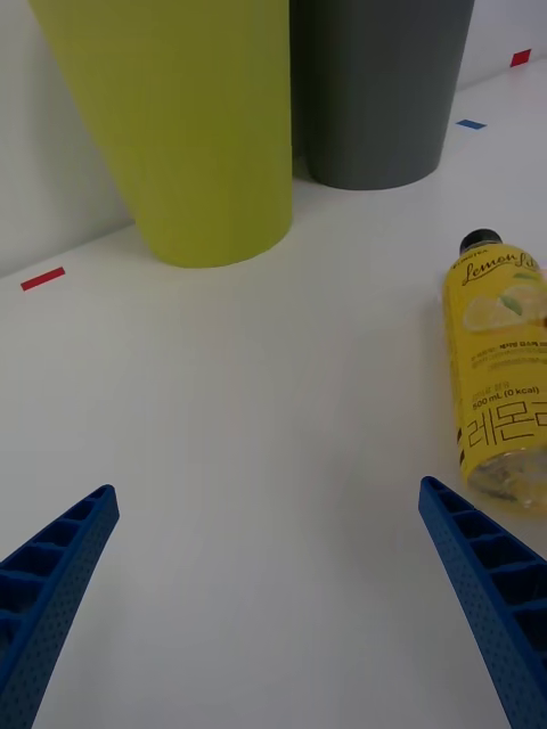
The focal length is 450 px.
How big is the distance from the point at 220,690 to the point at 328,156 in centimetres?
48.8

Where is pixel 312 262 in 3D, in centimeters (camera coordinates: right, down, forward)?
(3.8, -9.6, 41.3)

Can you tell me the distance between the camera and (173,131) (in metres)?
0.332

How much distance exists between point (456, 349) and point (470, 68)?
659 millimetres

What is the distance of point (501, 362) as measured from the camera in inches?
8.66

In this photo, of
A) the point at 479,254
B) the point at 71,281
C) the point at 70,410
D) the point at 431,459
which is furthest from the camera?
the point at 71,281

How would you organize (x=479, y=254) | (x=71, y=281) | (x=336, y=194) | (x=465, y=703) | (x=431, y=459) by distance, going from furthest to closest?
(x=336, y=194), (x=71, y=281), (x=479, y=254), (x=431, y=459), (x=465, y=703)

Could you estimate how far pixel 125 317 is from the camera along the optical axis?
39.3 centimetres

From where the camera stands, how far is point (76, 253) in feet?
1.621

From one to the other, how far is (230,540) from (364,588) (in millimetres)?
69

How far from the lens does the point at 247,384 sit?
312 mm

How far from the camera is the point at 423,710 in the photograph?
168 mm

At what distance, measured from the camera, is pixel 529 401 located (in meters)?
0.199

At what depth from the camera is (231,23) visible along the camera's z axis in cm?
29.3

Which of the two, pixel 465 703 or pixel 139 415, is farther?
pixel 139 415

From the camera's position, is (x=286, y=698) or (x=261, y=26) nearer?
(x=286, y=698)

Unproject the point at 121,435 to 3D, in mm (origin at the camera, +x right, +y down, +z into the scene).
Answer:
(-99, 45, 295)

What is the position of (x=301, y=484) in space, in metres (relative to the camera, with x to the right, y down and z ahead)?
(0.016, 0.065, 0.247)

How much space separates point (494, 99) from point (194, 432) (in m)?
0.683

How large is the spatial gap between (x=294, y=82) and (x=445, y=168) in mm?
196

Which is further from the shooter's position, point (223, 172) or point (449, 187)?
point (449, 187)

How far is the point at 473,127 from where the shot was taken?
1.953 feet

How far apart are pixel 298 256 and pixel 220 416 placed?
198 millimetres
